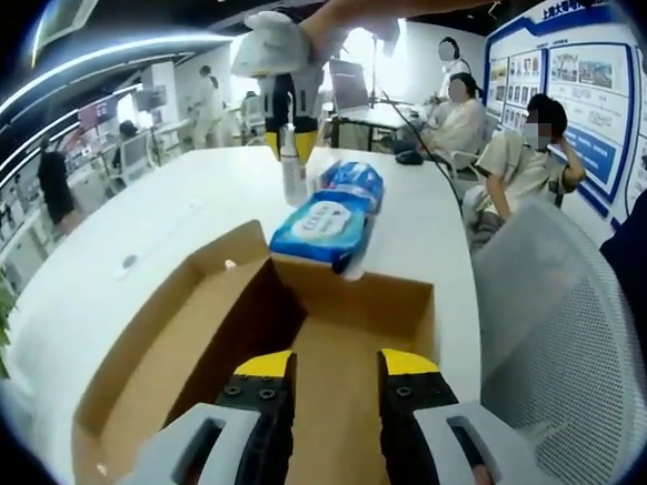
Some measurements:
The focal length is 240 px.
Q: Report the depth value at the point at x=201, y=88.
(A) 103.4 in
(B) 54.3 in
A: A
Q: Which one is closer to the lens, the point at x=503, y=138 or the point at x=352, y=269, in this image?
(A) the point at x=352, y=269
(B) the point at x=503, y=138
A: A
Q: Q: distance between the point at x=518, y=329 and the point at x=148, y=329?
(A) 60.0 in
(B) 17.5 in
(C) 111.2 in
(D) 32.4 in
A: B
Q: is the point at x=366, y=336 closer than 20 in to the camera
(A) Yes
(B) No
A: A
Q: I want the one farther from the camera, the point at x=518, y=329 or the point at x=200, y=137.
(A) the point at x=518, y=329
(B) the point at x=200, y=137
A: B
Q: What is the depth value of the point at x=148, y=329?
(A) 8.4 in
(B) 4.5 in
A: A
